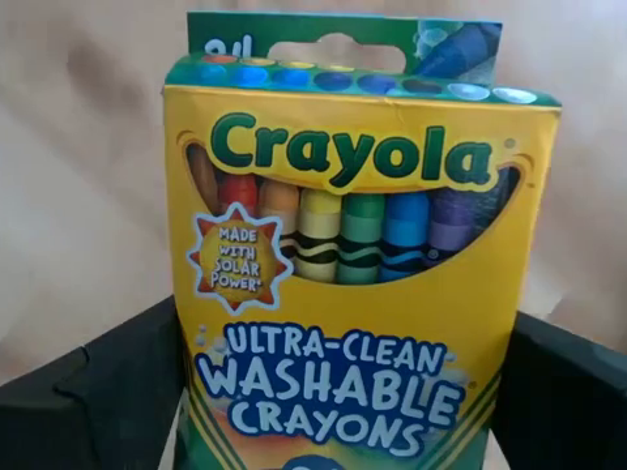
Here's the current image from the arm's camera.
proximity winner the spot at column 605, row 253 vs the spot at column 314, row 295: spot at column 314, row 295
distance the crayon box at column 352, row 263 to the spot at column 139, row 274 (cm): 11.4
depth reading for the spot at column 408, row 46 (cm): 8.7
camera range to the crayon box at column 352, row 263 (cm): 7.9
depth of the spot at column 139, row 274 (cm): 16.3
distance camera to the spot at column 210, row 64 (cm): 7.5
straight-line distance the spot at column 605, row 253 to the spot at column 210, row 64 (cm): 19.7
